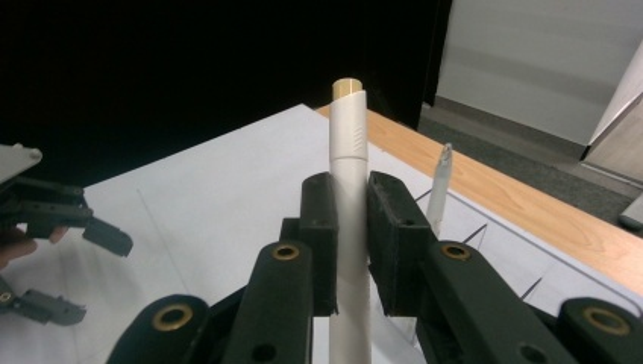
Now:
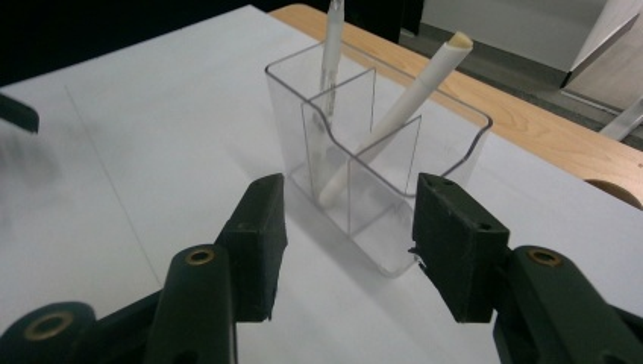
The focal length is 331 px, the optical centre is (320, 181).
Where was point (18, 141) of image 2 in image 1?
[98, 257]
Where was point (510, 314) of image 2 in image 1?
on the gripper
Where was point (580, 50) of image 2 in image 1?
[597, 125]
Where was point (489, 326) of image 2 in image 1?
out of view
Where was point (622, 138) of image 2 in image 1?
out of view
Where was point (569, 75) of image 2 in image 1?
[588, 148]
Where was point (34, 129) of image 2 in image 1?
[124, 254]
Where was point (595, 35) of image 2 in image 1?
[610, 110]
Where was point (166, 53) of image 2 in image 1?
[230, 155]
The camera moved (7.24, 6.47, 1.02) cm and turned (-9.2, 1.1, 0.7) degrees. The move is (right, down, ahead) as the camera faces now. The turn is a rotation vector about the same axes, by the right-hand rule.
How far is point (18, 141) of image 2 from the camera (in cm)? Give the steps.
In image 1: (98, 257)
Lens distortion: small
Without the rotation = (98, 257) rotated by (9.2, -1.1, -0.7) degrees = (95, 206)
Shift in x = 95 − 18 = 77 px
Pixels from centre = 95 − 320 = -225 px
Depth = (focal length × move right − pixels from centre × move ahead) ÷ shift = (331 × 7.24 − (-225) × 1.02) ÷ 77 = (2396.44 − (-229.5)) ÷ 77 = 2625.94 ÷ 77 = 34.1 cm
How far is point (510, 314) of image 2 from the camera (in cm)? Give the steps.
In image 1: it moves with the camera, so can't triangulate
Depth ≈ 6.7 cm
